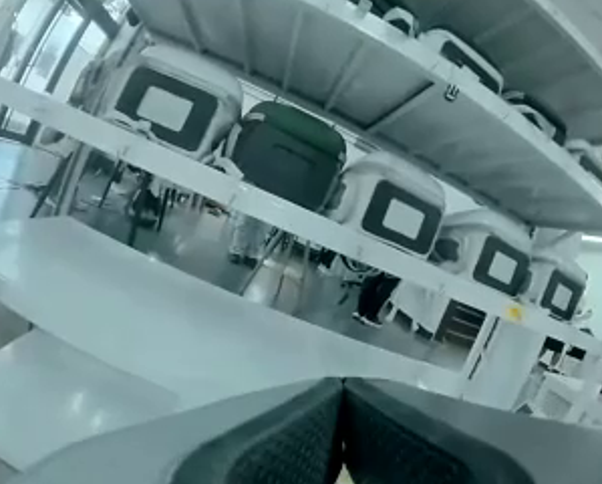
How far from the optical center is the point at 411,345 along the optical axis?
10.160 ft

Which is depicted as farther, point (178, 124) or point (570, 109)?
point (570, 109)

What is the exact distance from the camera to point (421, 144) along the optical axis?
1013 millimetres

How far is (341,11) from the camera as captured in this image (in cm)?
50.1

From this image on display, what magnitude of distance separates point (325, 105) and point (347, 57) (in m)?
0.377

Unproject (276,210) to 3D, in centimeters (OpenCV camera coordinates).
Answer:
(-4.4, -5.6, 54.1)

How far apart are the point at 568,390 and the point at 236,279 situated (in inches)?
106.43

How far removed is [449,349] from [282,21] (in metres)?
3.735

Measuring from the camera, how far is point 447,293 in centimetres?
60.0

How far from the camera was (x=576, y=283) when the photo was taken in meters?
0.834

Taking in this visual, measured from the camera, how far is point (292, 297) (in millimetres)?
3109

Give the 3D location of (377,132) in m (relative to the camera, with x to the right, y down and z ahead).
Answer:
(0.289, -0.423, 1.091)

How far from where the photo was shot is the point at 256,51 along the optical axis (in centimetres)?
86.8

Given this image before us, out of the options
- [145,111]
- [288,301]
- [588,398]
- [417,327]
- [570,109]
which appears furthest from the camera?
[417,327]

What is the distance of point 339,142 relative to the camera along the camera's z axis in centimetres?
77.0

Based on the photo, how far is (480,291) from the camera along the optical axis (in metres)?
0.611

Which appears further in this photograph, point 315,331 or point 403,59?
point 315,331

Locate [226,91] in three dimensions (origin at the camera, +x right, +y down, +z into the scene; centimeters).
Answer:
(-18.4, -35.6, 67.4)

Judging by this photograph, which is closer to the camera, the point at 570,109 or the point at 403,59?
the point at 403,59

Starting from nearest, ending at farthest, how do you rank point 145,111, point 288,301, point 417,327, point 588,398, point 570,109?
point 145,111, point 588,398, point 570,109, point 288,301, point 417,327

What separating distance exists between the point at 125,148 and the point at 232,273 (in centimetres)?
260.6

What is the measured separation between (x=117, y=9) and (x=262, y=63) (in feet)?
17.464

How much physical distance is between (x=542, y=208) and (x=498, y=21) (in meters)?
0.722
